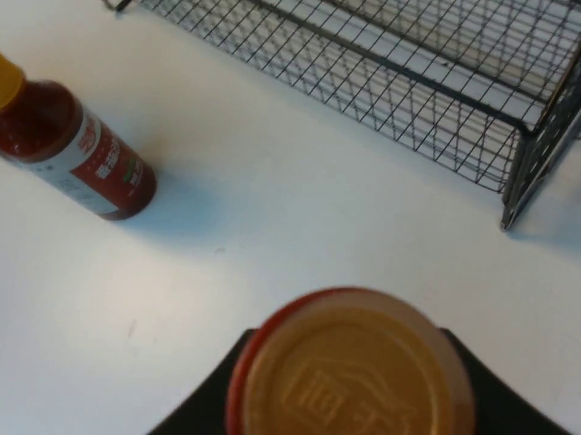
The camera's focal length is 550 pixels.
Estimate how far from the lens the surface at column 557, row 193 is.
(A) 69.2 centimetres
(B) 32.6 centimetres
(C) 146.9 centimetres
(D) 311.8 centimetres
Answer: (B)
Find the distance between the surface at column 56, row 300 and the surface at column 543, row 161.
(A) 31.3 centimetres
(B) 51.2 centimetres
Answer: (A)
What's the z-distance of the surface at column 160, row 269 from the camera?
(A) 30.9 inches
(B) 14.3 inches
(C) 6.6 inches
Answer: (B)
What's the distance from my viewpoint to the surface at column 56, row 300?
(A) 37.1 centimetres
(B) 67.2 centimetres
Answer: (A)
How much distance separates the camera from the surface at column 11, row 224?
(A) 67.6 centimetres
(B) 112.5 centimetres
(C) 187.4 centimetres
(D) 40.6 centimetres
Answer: (D)
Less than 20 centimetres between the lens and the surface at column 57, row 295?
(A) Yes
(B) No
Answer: (B)
